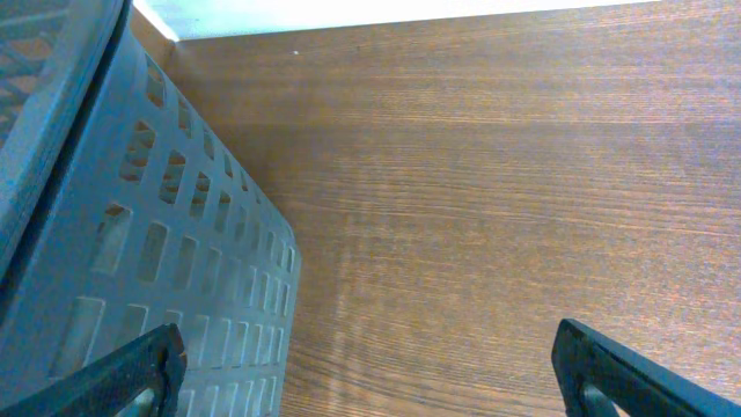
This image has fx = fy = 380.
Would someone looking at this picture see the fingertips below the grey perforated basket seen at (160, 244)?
Yes
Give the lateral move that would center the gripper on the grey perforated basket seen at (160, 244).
Left by 93 millimeters
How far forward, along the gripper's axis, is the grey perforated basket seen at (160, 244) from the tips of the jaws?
70 millimeters
